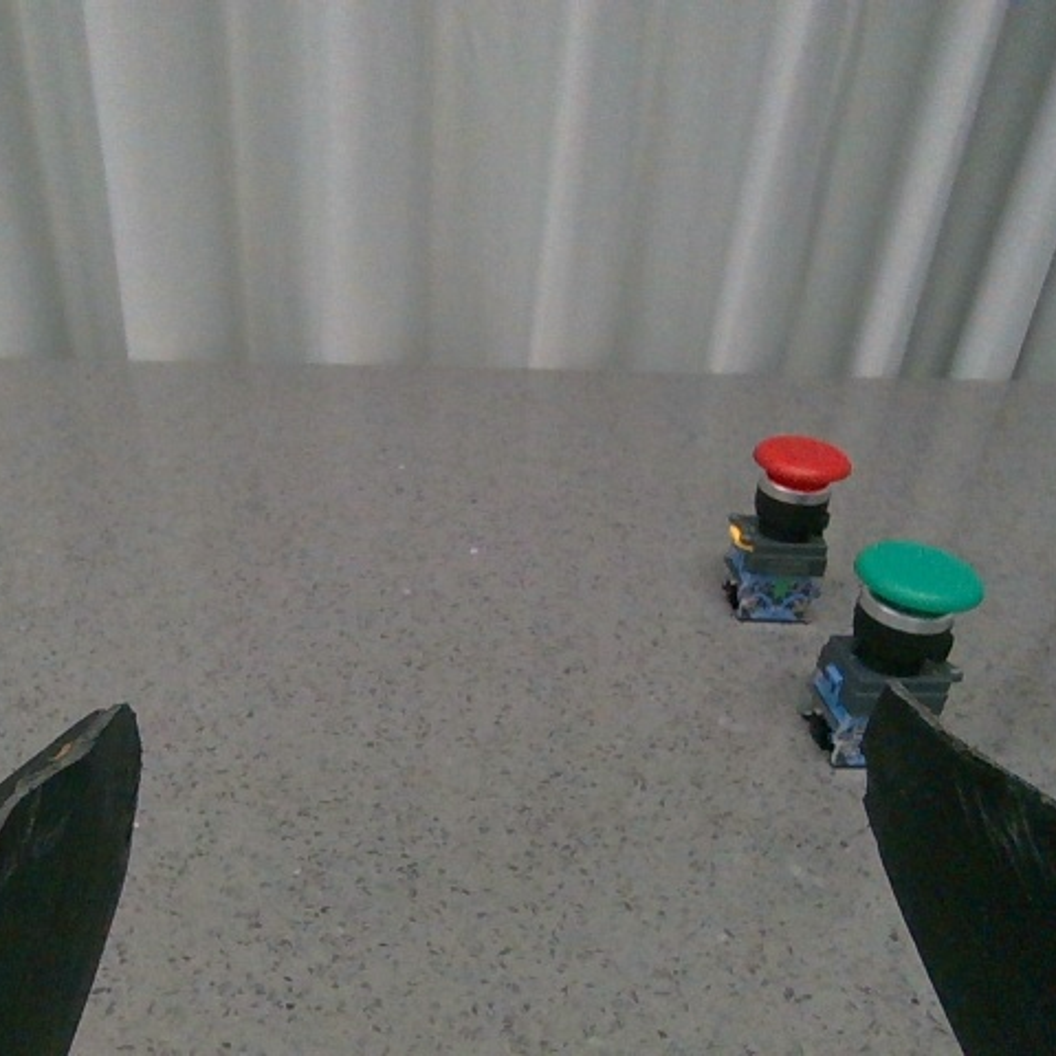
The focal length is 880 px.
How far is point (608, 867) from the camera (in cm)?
27.1
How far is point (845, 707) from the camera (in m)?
0.299
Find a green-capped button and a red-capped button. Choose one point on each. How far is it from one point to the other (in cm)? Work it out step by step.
Green-capped button: pixel (918, 577), depth ≈ 28.0 cm
Red-capped button: pixel (799, 463), depth ≈ 35.3 cm
Difference in the image plane ≈ 4.4 cm
Depth difference = 35.3 − 28.0 = 7.3 cm
Straight-line distance = √(difference in the image plane² + depth difference²) = √(4.4² + 7.3²) = 8.5 cm
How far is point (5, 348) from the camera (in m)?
0.707
